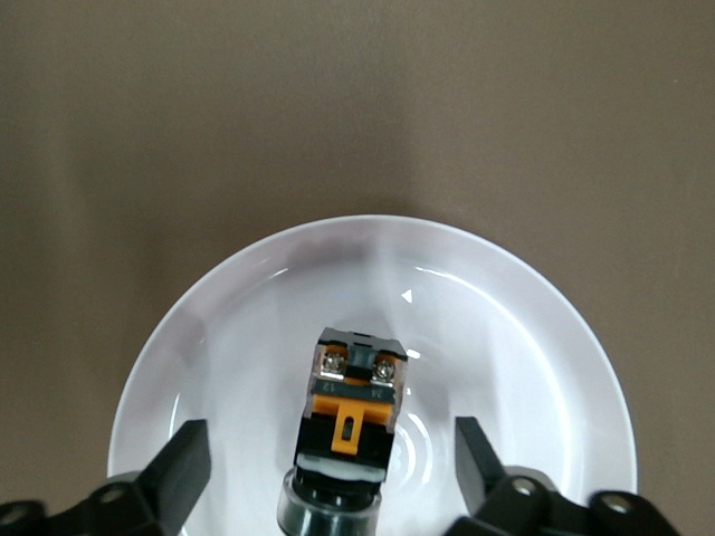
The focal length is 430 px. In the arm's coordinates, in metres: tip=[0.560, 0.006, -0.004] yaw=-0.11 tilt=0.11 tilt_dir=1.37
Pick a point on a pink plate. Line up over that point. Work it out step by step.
Pink plate: at (514, 314)
Where the gripper would land: (331, 427)
Error right in the image ≈ 0.068 m
Error up in the image ≈ 0.043 m
Image right, in the arm's axes = (cos(yaw), sin(yaw)) = (cos(-0.11), sin(-0.11)) = (0.994, -0.110)
Image up, in the arm's axes = (-sin(yaw), cos(yaw)) = (0.110, 0.994)
Move = error right * image right + error up * image up = 0.068 * (0.994, -0.110) + 0.043 * (0.110, 0.994) = (0.072, 0.035) m
Target = tip + move = (0.560, 0.006) + (0.072, 0.035) = (0.632, 0.041) m
Length of the move = sqrt(0.072^2 + 0.035^2) = 0.080 m
Already lined up (within 0.02 m)? 0.080 >= 0.02, so no
